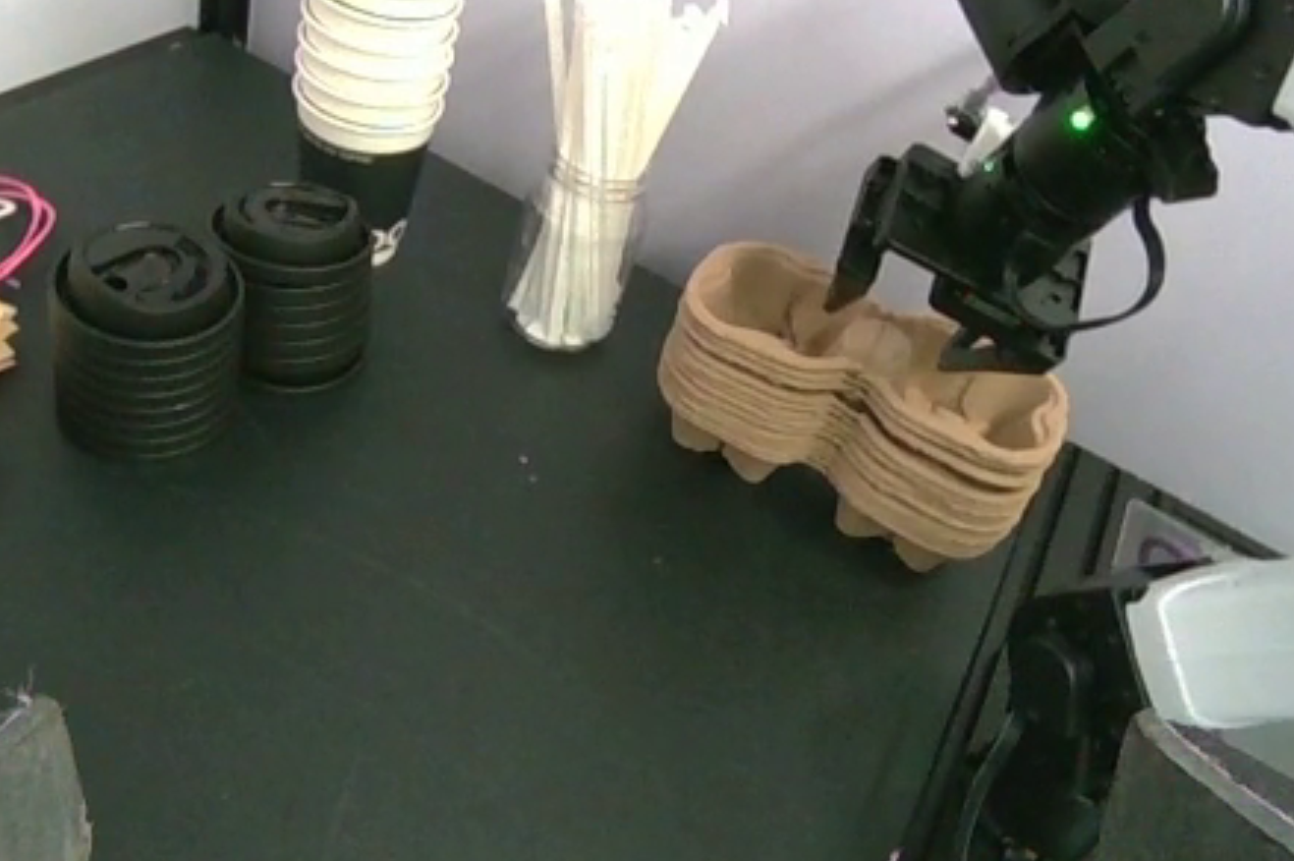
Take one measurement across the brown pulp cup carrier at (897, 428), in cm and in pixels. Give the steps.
Actual size ~ 20.5 cm
Endpoints: (678, 315), (1029, 496)
Apparent size = sqrt((1029 - 678)**2 + (496 - 315)**2) = 395 px
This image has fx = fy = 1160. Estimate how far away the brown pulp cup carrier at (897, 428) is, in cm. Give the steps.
Depth = focal length * actual size / apparent size = 1160 * 20.5 / 395 = 60.2 cm
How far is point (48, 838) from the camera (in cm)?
9.1
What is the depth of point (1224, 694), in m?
0.424
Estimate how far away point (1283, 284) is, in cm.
68.2
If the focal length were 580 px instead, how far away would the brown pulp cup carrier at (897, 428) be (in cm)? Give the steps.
Depth = focal length * actual size / apparent size = 580 * 20.5 / 395 = 30.1 cm
